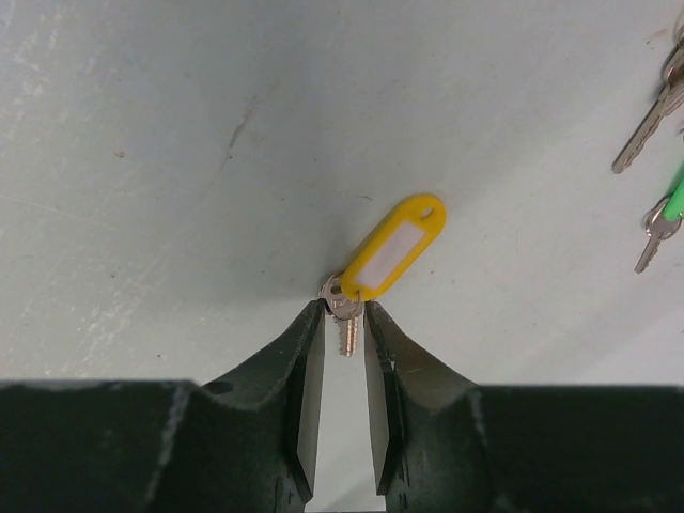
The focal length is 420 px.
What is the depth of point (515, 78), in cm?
12.3
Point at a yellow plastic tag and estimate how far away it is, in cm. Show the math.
Location: (417, 219)
Edge pixels: (347, 295), (438, 198)
Apparent size = √((438 - 347)² + (295 - 198)²) = 133 px
Physical size ≈ 4.7 cm
Depth = focal length · physical size / apparent size = 420 · 4.7 / 133 = 14.8 cm
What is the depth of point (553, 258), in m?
0.19
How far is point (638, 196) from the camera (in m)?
0.18
